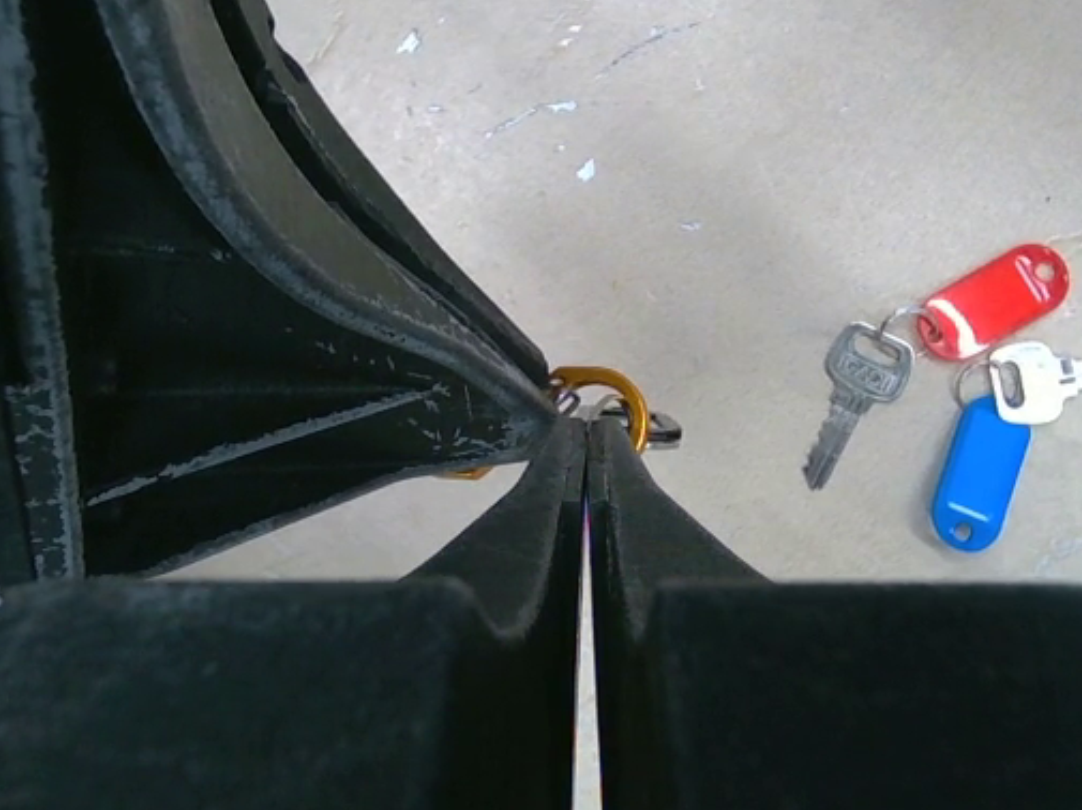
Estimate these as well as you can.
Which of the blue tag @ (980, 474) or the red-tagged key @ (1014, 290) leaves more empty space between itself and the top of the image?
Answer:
the blue tag
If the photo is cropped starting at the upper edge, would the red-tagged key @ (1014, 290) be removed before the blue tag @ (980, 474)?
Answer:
yes
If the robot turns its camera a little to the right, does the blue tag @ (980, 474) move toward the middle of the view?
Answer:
yes
